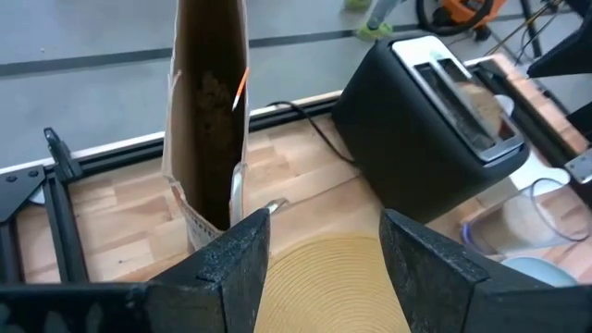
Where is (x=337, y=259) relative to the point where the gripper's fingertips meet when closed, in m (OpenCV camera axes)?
(0.044, 0.108, 0.312)

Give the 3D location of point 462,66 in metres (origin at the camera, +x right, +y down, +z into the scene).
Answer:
(0.231, -0.145, 0.417)

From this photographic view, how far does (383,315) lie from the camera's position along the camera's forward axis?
0.400 m

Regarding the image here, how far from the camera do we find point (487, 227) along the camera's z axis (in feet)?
1.480

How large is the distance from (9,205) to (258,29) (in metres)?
1.920

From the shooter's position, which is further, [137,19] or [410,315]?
[137,19]

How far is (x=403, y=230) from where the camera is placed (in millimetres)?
86

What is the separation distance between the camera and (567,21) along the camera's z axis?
3.099 meters

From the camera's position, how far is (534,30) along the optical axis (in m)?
2.801

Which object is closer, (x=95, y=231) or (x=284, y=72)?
(x=95, y=231)

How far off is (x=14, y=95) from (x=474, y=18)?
3045mm

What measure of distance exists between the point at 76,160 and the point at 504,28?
148.63 inches

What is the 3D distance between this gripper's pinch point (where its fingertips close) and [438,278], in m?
0.047

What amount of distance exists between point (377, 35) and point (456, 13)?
0.818 meters

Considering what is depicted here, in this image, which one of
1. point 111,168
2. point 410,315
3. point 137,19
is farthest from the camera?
point 137,19

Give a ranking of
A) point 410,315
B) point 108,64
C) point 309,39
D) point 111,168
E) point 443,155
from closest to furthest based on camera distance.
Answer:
point 410,315
point 443,155
point 111,168
point 108,64
point 309,39

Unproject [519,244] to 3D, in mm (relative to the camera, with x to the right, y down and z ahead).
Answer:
(308, 105, 413)

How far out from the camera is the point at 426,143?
0.367 meters

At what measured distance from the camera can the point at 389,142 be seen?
0.420m

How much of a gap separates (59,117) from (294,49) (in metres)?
1.352

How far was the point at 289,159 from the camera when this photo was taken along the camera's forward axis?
0.484 meters

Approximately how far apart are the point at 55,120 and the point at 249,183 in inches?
54.43

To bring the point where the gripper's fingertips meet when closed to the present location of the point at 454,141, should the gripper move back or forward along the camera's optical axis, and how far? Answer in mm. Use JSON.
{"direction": "forward", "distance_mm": 234}

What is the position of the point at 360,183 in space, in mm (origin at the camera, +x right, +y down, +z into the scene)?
(102, 23, 496)

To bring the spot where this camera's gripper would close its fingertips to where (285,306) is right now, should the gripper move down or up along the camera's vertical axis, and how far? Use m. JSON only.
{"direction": "down", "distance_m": 0.153}

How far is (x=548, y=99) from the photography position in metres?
0.766

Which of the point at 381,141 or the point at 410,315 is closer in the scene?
the point at 410,315
